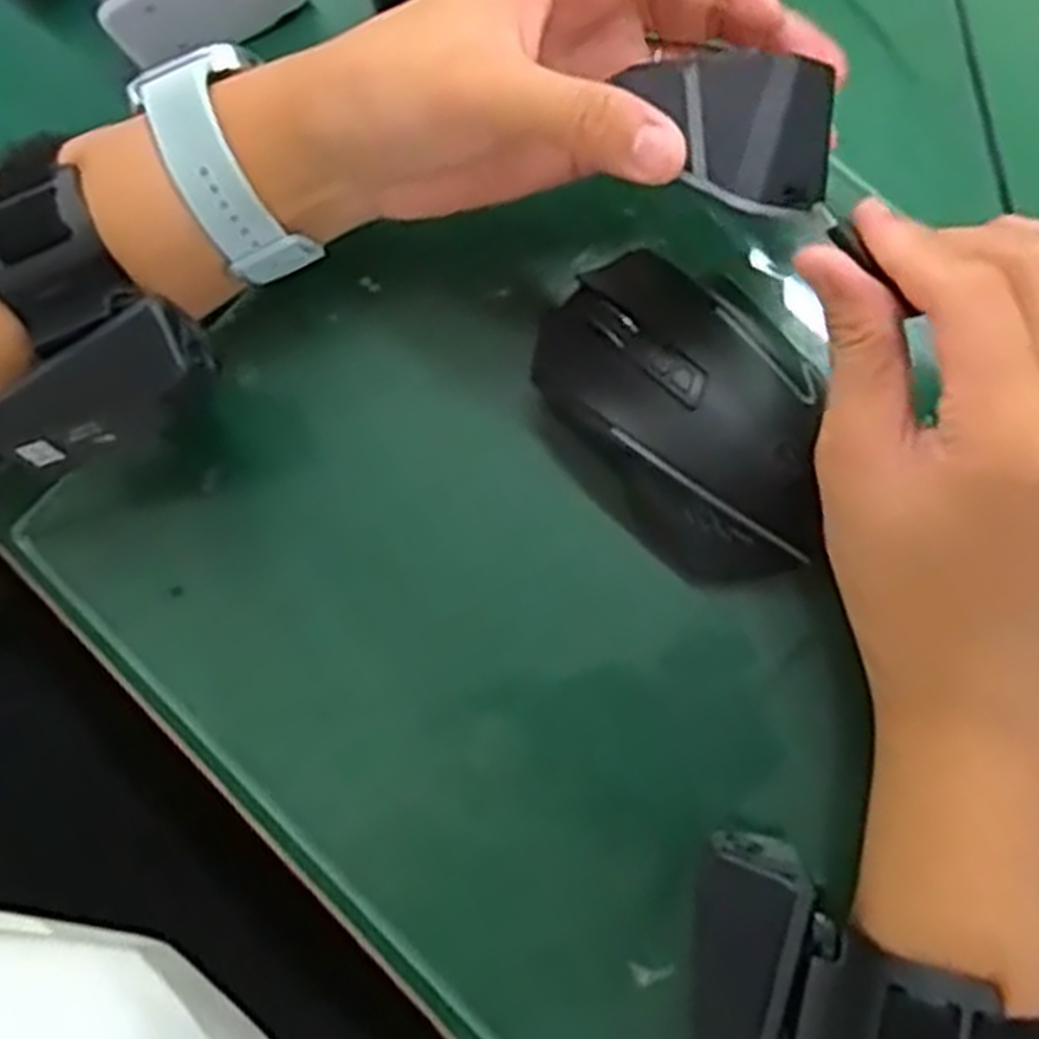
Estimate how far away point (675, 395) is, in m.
0.35
